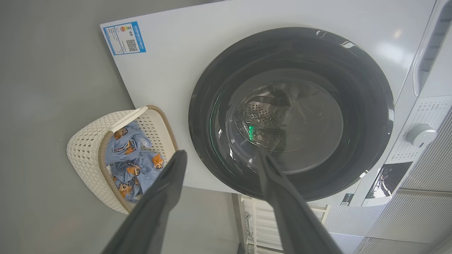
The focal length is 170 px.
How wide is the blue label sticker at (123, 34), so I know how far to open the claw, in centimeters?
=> 6.5 cm or so.
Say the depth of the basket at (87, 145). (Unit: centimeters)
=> The basket at (87, 145) sits about 34.9 cm away.
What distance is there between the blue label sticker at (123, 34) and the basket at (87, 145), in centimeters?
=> Just about 26.2 cm.
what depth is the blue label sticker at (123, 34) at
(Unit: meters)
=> Roughly 0.399 m.
